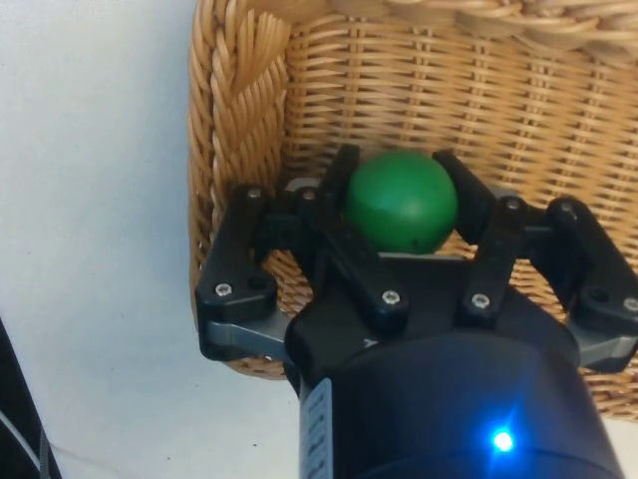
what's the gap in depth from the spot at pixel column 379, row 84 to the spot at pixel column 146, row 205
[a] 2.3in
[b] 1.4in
[a] 2.3in
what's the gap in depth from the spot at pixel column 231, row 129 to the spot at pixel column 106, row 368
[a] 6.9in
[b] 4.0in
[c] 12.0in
[a] 6.9in
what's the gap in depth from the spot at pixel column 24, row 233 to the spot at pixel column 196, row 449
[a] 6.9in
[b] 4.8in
[b] 4.8in
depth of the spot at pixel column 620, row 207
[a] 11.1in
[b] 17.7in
[a] 11.1in
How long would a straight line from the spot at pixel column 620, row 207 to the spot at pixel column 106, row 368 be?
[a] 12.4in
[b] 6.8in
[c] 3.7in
[a] 12.4in
